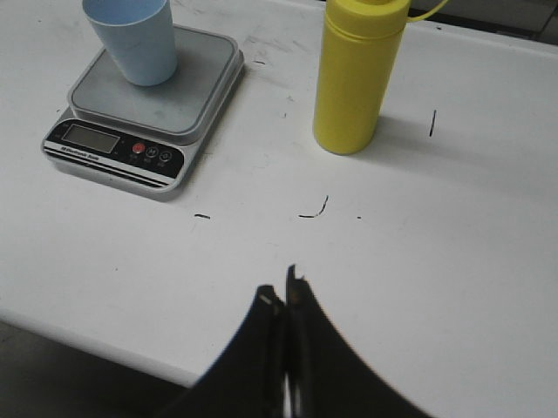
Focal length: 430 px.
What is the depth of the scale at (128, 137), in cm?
45.8
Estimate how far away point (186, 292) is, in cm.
37.0
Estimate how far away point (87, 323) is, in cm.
35.6
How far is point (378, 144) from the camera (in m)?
0.451
